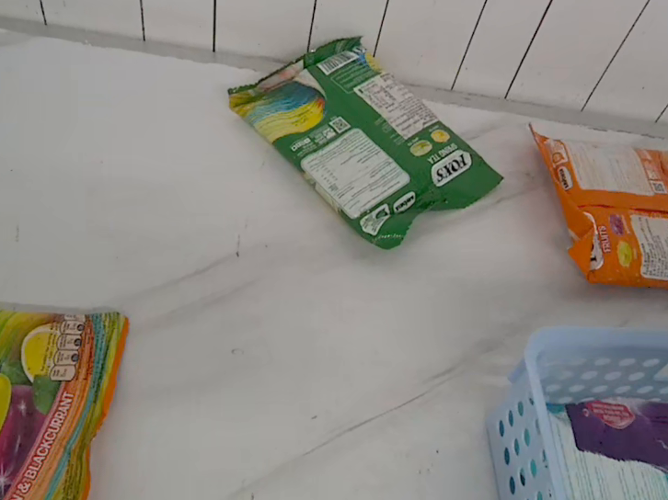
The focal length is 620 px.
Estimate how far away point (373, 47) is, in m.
0.51
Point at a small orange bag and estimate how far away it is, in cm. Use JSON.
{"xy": [650, 221], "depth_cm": 46.3}
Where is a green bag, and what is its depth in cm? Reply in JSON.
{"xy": [363, 139], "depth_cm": 45.6}
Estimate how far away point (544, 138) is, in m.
0.50
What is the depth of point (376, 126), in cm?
46.6
